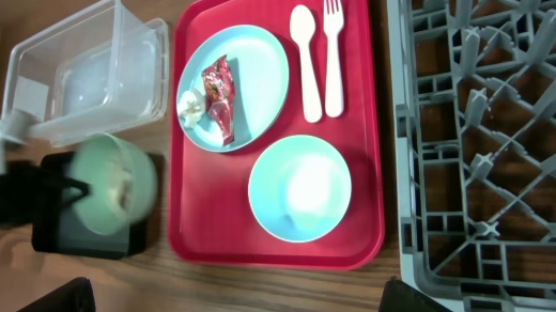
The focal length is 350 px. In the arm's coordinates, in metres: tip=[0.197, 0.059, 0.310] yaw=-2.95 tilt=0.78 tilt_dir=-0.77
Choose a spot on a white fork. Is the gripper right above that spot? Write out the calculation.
White fork: pixel (334, 20)
Going straight down, the gripper lands at: (385, 251)
Error right in the image ≈ -0.040 m
Error up in the image ≈ 0.280 m
Image right, in the arm's axes = (cos(yaw), sin(yaw)) = (cos(-2.95), sin(-2.95)) = (-0.982, -0.190)
Image up, in the arm's axes = (-sin(yaw), cos(yaw)) = (0.190, -0.982)
Move = error right · image right + error up · image up = -0.040 · (-0.982, -0.190) + 0.280 · (0.190, -0.982) = (0.092, -0.267) m
Goal = tip + move = (0.197, 0.059) + (0.092, -0.267) = (0.289, -0.208) m
Distance to move = √(0.092² + (-0.267)²) = 0.282 m
Lined up (within 0.02 m)? 0.282 ≥ 0.02, so no
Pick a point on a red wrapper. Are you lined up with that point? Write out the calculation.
Red wrapper: pixel (217, 78)
Going straight down, the gripper lands at: (385, 251)
Error right in the image ≈ -0.212 m
Error up in the image ≈ 0.240 m
Image right, in the arm's axes = (cos(yaw), sin(yaw)) = (cos(-2.95), sin(-2.95)) = (-0.982, -0.190)
Image up, in the arm's axes = (-sin(yaw), cos(yaw)) = (0.190, -0.982)
Move = error right · image right + error up · image up = -0.212 · (-0.982, -0.190) + 0.240 · (0.190, -0.982) = (0.254, -0.195) m
Goal = tip + move = (0.197, 0.059) + (0.254, -0.195) = (0.451, -0.136) m
Distance to move = √(0.254² + (-0.195)²) = 0.320 m
Lined up (within 0.02 m)? 0.320 ≥ 0.02, so no
